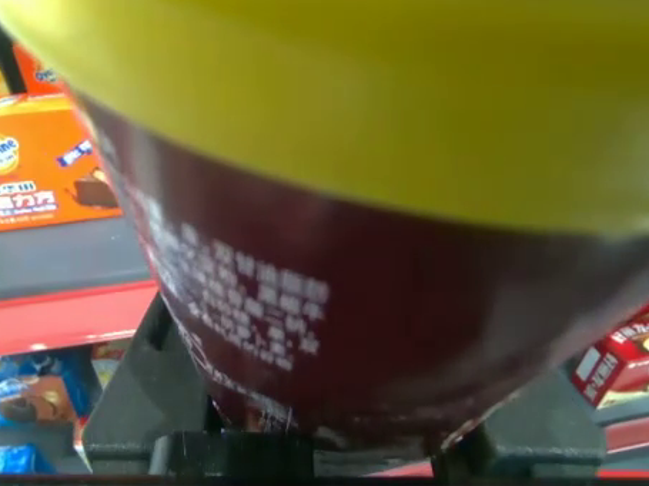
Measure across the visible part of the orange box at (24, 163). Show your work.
True size ≈ 10.1 cm
Edge pixels: (16, 95), (33, 225)
Size in pixels = √((33 − 16)² + (225 − 95)²) = 131 px
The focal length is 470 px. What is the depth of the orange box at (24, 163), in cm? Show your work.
Distance from the camera = focal length × true size / size in pixels = 470 × 10.1 / 131 = 36.2 cm
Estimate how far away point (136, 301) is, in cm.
33.9
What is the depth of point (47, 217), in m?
0.376
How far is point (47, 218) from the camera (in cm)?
37.7
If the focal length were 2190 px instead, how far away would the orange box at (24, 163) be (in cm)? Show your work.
Distance from the camera = focal length × true size / size in pixels = 2190 × 10.1 / 131 = 168.8 cm
